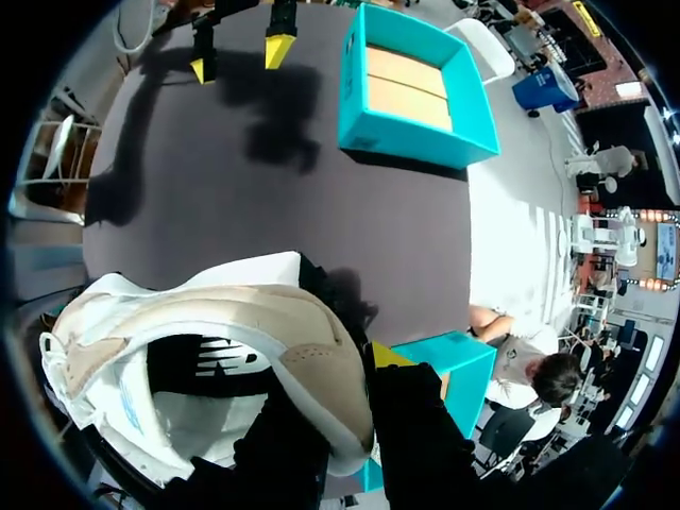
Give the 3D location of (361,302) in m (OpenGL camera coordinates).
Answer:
(0.013, -0.079, -0.428)

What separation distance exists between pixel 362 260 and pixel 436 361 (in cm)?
24.0

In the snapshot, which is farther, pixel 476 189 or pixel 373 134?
pixel 476 189

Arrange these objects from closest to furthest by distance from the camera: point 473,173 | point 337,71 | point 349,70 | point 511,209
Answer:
1. point 349,70
2. point 337,71
3. point 473,173
4. point 511,209

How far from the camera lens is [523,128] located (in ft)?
5.545

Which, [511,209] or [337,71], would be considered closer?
[337,71]

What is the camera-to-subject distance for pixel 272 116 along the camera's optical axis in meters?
0.347

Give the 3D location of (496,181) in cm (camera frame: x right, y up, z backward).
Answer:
(119.3, 67.6, -152.6)

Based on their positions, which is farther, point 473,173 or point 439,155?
point 473,173

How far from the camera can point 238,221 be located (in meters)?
0.349

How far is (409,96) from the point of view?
0.421 metres

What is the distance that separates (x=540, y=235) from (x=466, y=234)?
2.199 meters

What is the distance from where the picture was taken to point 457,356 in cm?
38.0

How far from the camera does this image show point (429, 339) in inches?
18.93

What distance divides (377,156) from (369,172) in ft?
0.137

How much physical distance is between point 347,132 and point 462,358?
46.0 centimetres

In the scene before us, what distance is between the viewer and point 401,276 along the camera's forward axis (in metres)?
0.450

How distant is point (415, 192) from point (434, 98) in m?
0.288

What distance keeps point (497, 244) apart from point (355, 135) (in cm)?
169.3

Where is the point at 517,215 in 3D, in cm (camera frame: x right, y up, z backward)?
(150.8, 42.9, -164.1)

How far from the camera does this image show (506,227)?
158.8 cm

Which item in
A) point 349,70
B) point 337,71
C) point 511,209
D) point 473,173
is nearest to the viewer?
point 349,70

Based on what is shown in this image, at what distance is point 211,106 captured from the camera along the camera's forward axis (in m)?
0.304
